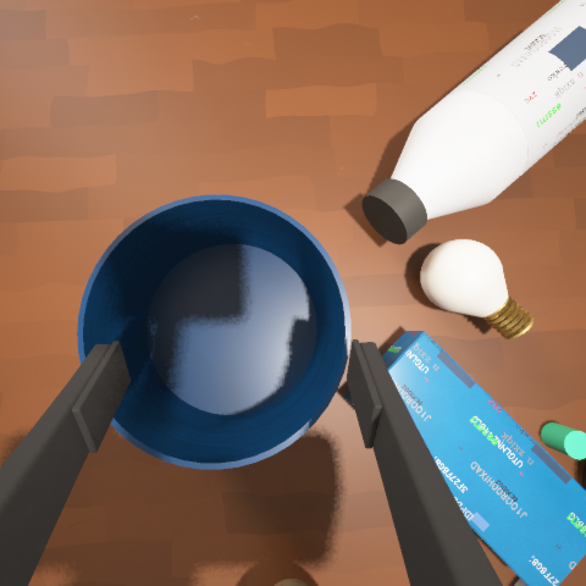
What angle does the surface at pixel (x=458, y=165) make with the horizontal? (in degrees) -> 27
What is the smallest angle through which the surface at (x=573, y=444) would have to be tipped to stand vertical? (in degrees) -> 90
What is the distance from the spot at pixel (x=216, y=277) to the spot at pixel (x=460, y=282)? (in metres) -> 0.121
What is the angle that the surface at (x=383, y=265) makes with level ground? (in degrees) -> 0
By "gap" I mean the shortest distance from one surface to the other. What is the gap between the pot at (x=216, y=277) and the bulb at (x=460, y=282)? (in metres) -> 0.051
